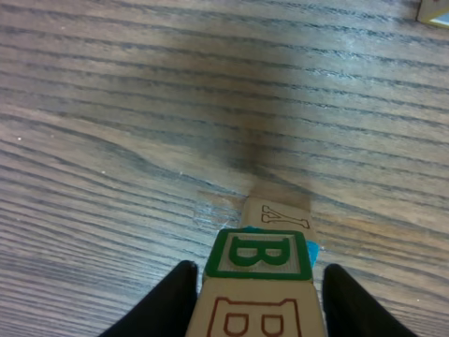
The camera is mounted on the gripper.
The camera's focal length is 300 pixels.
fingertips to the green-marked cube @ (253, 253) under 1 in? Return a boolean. true
